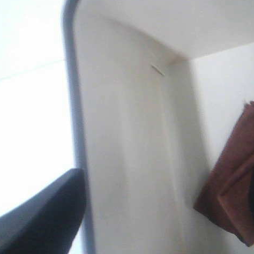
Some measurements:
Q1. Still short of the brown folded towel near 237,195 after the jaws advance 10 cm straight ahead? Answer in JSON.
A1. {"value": true}

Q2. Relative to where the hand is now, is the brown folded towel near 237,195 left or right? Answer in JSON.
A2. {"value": "right"}

